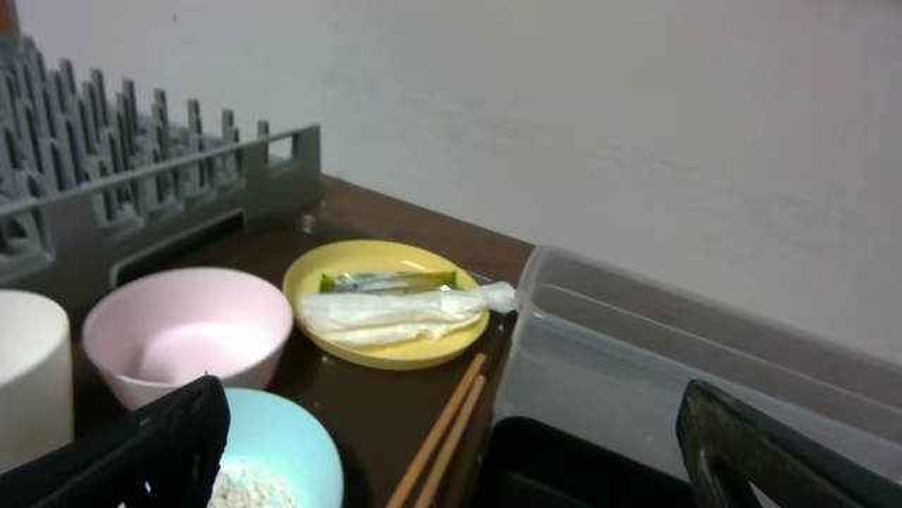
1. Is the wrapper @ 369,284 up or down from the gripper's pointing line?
down
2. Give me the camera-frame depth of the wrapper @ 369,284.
16.8 inches
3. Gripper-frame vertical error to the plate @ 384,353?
down by 6.4 inches
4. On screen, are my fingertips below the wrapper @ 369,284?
yes
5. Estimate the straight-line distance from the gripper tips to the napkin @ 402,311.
11.8 inches
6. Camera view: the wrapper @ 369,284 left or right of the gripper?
left
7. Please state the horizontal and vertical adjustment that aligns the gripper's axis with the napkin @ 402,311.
left by 1.6 inches; down by 5.4 inches
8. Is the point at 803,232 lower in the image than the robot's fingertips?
no
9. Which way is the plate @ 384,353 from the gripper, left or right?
left
